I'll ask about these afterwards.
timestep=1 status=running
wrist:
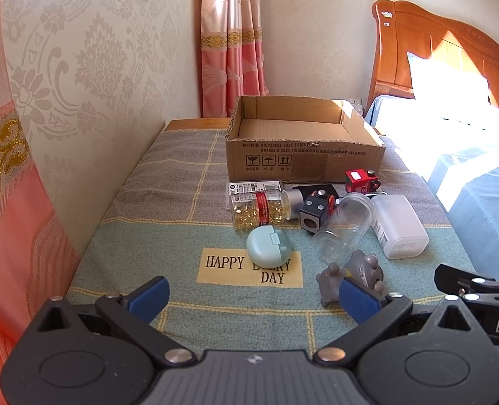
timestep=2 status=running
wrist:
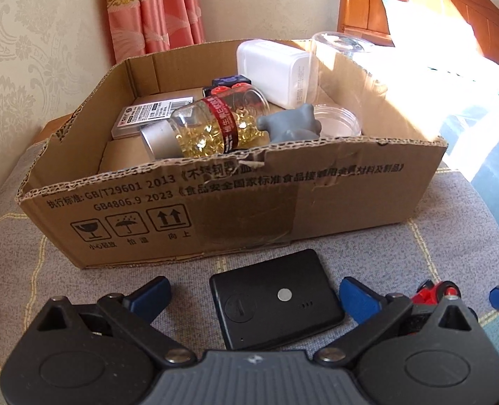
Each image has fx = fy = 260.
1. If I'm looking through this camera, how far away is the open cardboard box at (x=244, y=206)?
0.131 m
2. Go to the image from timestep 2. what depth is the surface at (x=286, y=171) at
0.118 m
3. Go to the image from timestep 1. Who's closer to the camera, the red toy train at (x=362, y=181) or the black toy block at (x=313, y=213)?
The black toy block
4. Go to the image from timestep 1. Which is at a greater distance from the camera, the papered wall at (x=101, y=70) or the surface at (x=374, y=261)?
The papered wall at (x=101, y=70)
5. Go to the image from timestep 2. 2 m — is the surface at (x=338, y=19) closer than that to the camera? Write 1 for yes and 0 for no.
1
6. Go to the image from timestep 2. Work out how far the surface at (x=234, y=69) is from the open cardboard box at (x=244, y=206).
0.245 m
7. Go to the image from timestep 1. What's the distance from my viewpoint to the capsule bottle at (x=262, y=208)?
0.318 m
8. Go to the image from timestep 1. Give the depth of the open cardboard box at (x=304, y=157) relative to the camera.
0.386 m
